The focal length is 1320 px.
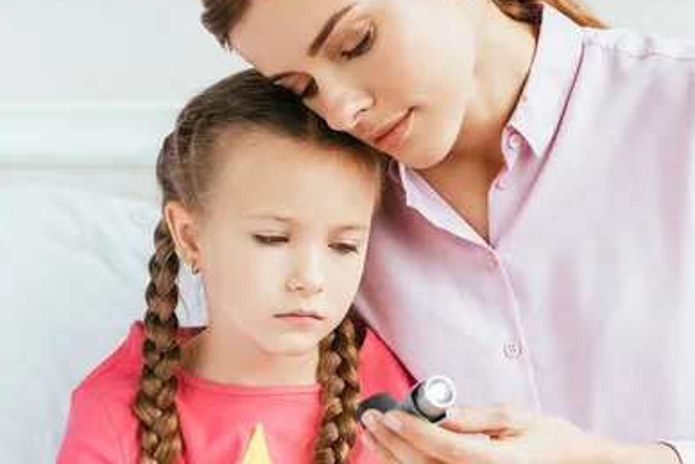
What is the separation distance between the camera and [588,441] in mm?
1123

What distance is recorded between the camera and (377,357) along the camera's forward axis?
134 cm

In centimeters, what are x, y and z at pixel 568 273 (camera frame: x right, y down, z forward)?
(22, 4, 128)

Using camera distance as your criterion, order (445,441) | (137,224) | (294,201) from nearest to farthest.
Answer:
(445,441), (294,201), (137,224)

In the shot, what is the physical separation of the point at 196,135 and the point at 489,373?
1.20 ft

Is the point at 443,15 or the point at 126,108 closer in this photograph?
the point at 443,15

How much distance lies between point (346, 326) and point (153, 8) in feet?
2.01

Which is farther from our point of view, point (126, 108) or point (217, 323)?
point (126, 108)

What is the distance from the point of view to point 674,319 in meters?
1.24

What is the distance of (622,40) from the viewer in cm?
130

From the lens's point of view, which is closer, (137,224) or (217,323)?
(217,323)

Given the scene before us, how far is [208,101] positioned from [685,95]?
1.50 ft

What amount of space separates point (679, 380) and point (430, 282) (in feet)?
0.86

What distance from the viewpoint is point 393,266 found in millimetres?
1340

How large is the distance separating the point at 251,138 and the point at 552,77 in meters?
0.30

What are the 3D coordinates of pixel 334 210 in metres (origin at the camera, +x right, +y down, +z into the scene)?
(-0.01, -0.02, 1.21)

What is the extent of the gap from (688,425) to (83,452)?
58 centimetres

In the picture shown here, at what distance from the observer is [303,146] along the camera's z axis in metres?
1.22

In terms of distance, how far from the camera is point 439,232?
4.29ft

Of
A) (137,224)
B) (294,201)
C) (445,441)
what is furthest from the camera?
(137,224)

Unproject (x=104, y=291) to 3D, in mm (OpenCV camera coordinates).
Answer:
(-280, 69, 1539)

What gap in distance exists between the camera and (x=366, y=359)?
1.33 m

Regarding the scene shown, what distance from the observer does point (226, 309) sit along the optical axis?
1243 mm
